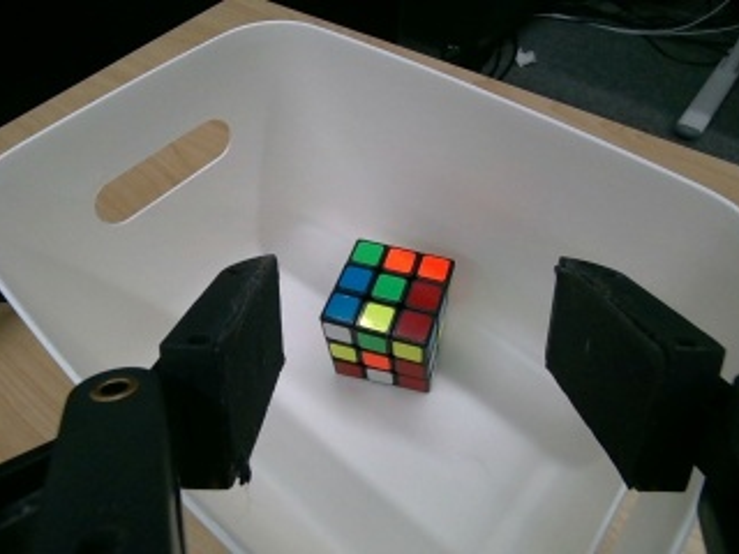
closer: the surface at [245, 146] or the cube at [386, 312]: cube at [386, 312]
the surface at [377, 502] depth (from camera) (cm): 25.3
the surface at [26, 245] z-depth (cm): 21.8
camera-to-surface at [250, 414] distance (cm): 8.0
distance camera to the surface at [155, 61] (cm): 50.9
